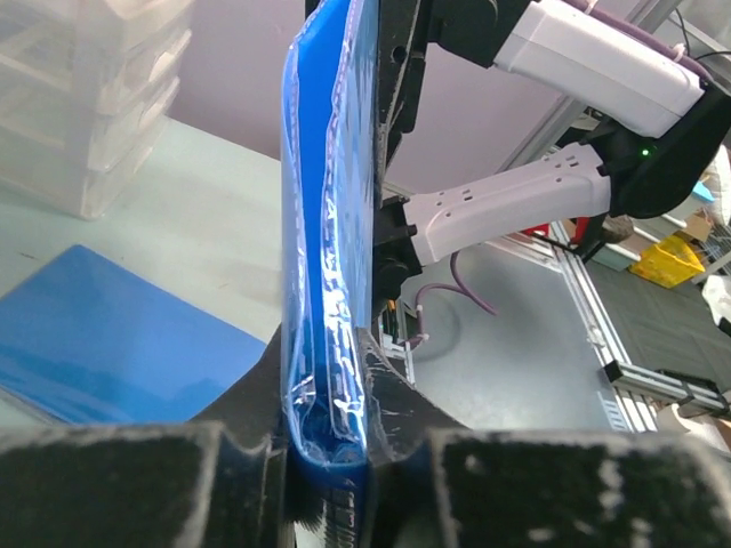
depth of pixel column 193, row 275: 533 mm
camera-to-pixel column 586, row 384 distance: 765 mm
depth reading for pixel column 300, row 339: 86 mm
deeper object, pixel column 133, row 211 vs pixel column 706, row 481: pixel column 133, row 211
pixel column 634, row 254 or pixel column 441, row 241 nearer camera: pixel column 441, row 241
